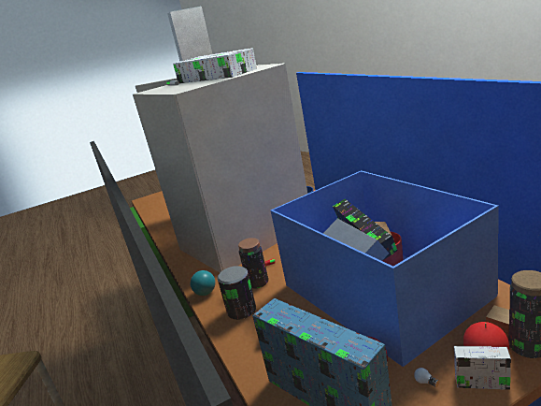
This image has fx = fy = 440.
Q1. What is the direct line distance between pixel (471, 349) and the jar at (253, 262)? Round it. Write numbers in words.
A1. Fifty-six centimetres.

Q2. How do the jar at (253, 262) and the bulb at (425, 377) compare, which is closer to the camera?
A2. The bulb.

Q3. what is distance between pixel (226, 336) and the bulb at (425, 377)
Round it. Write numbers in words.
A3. Forty-five centimetres.

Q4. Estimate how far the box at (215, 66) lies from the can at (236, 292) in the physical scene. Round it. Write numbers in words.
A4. Sixty-one centimetres.

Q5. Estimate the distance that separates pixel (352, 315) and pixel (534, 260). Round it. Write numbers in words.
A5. Seventy-two centimetres.

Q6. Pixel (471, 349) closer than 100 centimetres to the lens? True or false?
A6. True.

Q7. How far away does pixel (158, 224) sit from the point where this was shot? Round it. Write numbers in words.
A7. One hundred seventy-one centimetres.

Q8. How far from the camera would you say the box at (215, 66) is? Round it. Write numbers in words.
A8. One hundred twenty-one centimetres.

